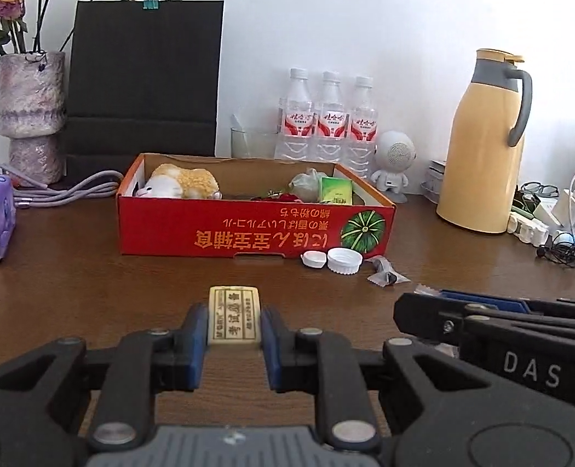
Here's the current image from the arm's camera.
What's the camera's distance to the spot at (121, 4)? I'd estimate 541mm.
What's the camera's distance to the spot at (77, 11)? I'd estimate 526mm.
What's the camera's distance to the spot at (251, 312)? I'd estimate 134mm.
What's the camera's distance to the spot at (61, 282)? I'd estimate 363mm.
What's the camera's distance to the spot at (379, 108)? I'd estimate 774mm.
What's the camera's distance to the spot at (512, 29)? I'd estimate 753mm.
